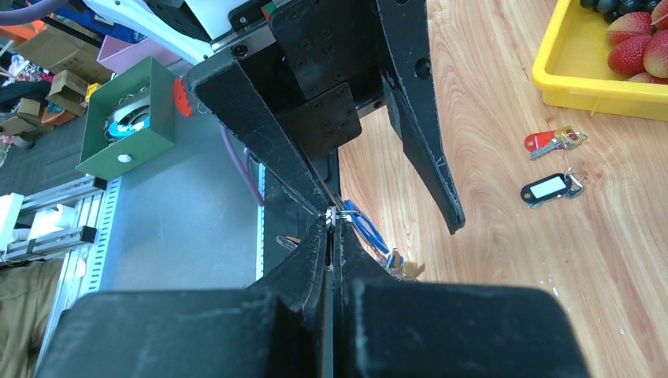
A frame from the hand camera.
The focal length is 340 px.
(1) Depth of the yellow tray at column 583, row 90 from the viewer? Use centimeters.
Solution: From the viewpoint of this photo, the yellow tray at column 583, row 90 is 31.6 cm away.
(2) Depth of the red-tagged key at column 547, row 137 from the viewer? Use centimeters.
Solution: From the viewpoint of this photo, the red-tagged key at column 547, row 137 is 36.8 cm away.
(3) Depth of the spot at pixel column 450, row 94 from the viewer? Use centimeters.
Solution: From the viewpoint of this photo, the spot at pixel column 450, row 94 is 43.8 cm away.
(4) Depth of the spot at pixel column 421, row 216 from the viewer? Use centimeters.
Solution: From the viewpoint of this photo, the spot at pixel column 421, row 216 is 39.9 cm away.
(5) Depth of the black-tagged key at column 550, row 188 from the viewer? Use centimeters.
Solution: From the viewpoint of this photo, the black-tagged key at column 550, row 188 is 34.8 cm away.
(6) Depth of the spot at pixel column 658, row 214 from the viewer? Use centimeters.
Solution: From the viewpoint of this photo, the spot at pixel column 658, row 214 is 30.7 cm away.
